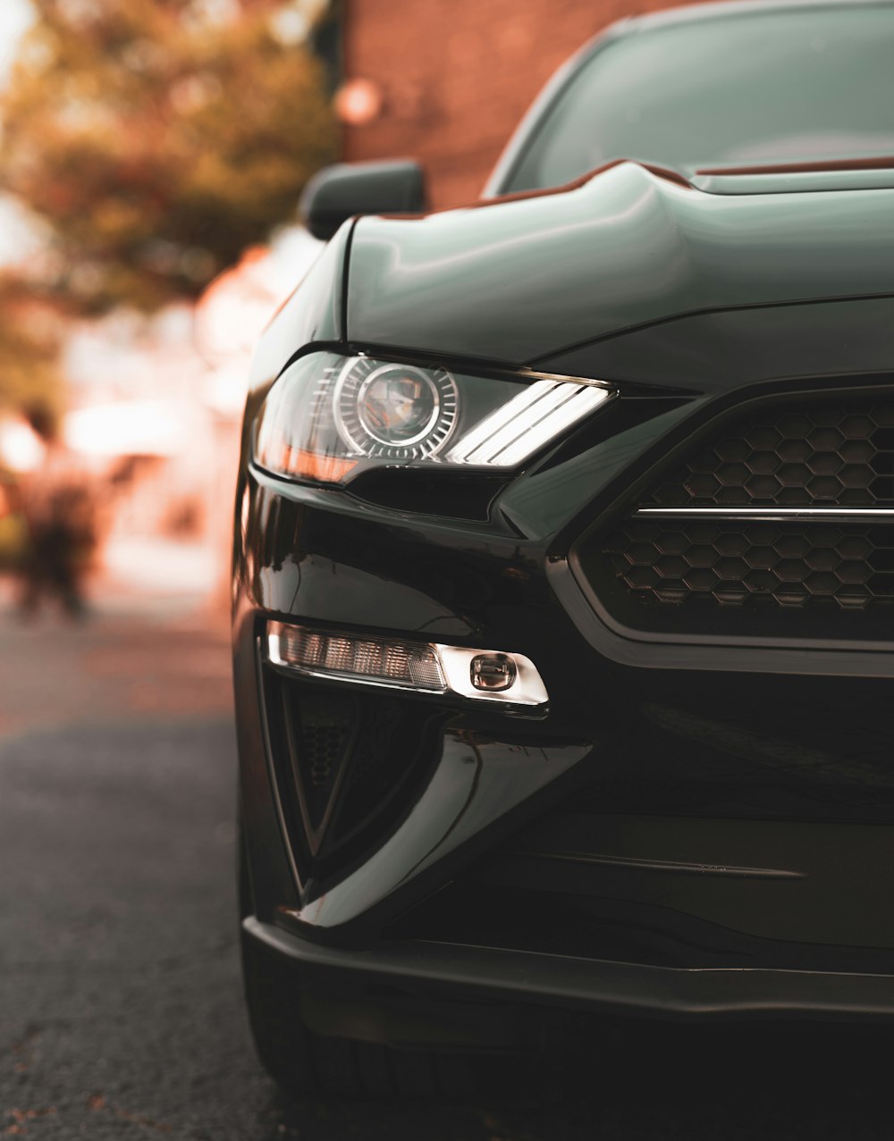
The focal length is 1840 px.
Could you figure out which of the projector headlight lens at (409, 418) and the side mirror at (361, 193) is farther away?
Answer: The side mirror.
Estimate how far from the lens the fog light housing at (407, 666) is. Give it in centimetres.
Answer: 217.5 centimetres.
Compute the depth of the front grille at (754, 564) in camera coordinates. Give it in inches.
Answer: 84.6 inches.
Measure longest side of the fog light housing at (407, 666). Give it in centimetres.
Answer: 33.3 centimetres.
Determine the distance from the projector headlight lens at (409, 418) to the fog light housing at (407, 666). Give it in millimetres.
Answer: 302 millimetres.
